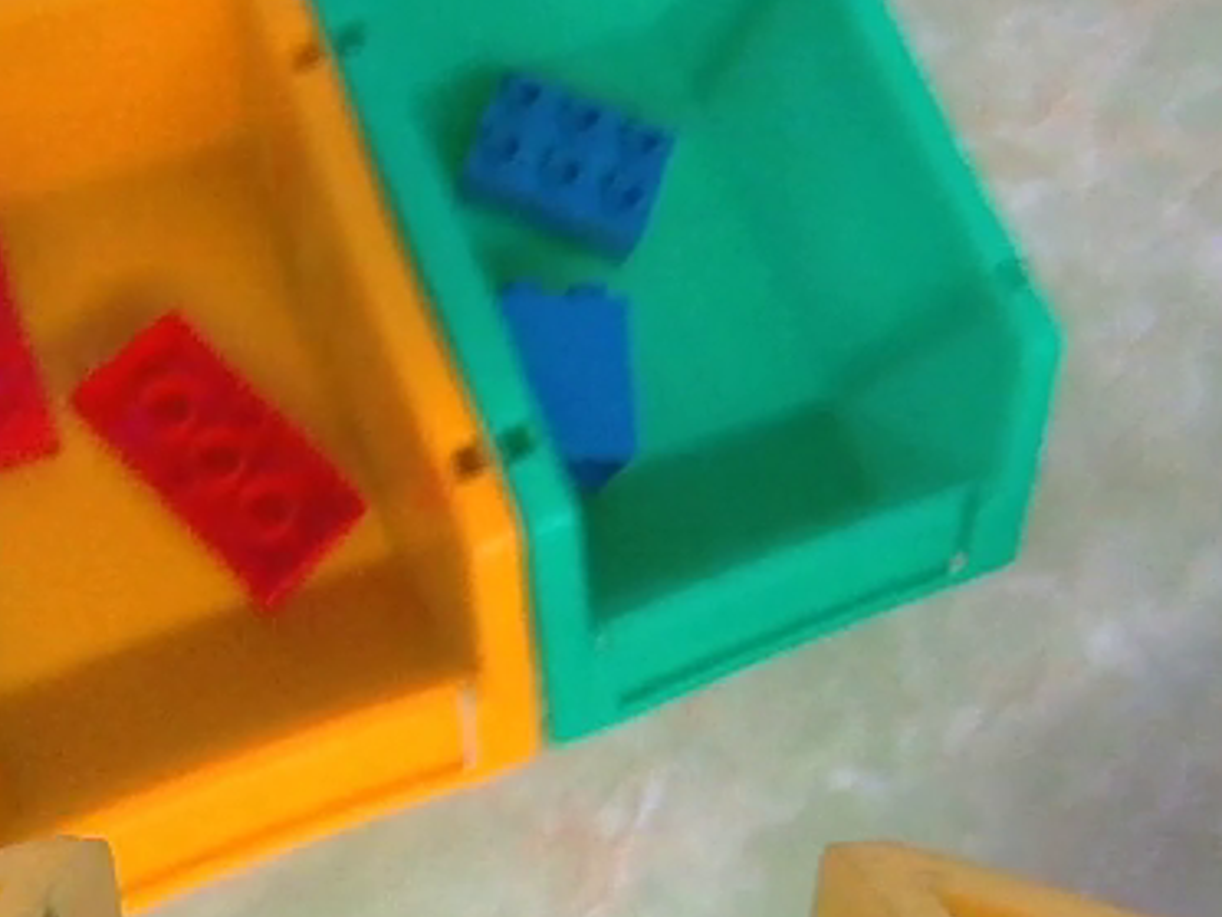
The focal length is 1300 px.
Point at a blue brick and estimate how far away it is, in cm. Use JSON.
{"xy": [563, 159], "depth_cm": 32.0}
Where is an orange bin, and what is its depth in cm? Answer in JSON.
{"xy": [37, 658], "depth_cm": 28.9}
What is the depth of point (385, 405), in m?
0.263
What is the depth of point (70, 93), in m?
0.281
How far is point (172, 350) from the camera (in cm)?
29.1
